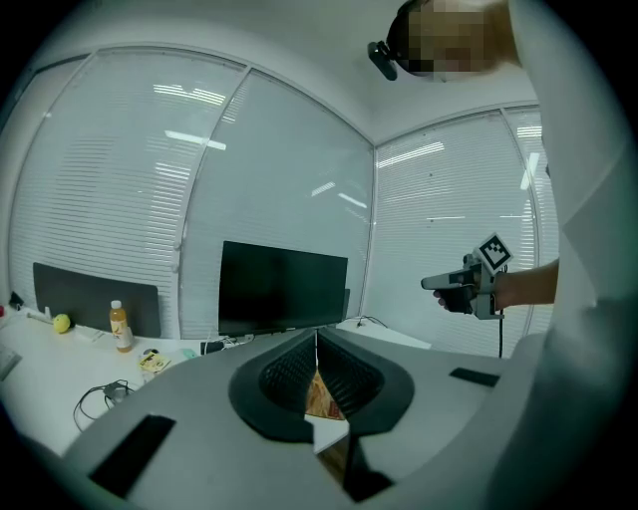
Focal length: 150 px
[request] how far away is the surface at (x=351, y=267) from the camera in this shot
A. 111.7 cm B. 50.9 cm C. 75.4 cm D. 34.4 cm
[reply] A
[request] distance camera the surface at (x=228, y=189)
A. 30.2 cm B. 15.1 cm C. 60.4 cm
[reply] C
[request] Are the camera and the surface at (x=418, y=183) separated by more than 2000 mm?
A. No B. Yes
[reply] A
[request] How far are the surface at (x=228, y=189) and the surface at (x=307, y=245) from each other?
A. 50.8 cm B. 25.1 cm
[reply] A
